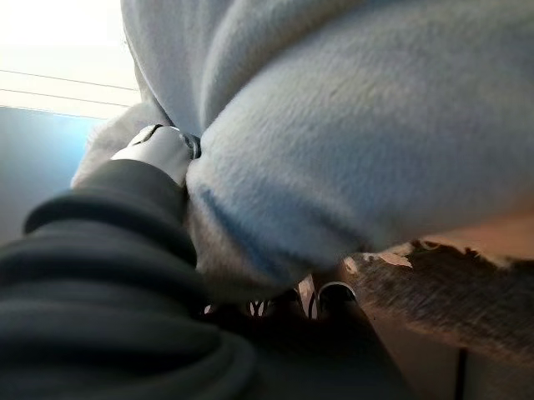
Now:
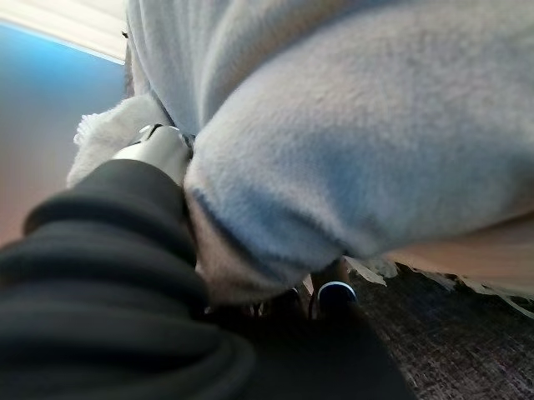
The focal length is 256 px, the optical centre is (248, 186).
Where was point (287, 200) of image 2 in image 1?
moved
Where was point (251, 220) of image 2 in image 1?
moved
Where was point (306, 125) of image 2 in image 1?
moved
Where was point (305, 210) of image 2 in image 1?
moved
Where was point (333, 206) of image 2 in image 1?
moved
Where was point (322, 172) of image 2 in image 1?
moved
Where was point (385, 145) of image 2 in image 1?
moved
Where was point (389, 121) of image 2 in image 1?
moved
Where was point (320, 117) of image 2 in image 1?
moved
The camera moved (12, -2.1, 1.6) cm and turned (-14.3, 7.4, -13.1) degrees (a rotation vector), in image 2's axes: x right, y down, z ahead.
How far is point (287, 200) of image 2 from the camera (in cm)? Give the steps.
Same point in image 1: it moved, so can't triangulate
Estimated depth: about 5.5 cm
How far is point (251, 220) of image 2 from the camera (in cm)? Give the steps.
Same point in image 1: it moved, so can't triangulate
Estimated depth: about 5.9 cm
